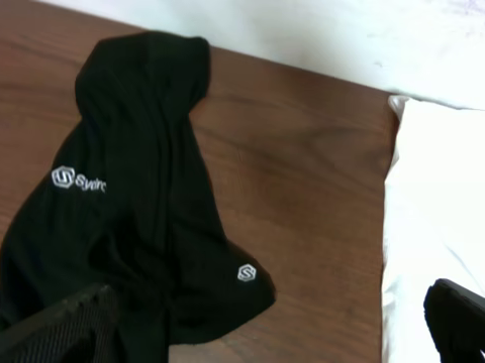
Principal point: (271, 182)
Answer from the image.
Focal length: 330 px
what's the x/y/z offset of the small white logo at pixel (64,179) from the fingertips in cm? camera axes: x right, y down, z forward (-22.1, -3.6, 25.3)
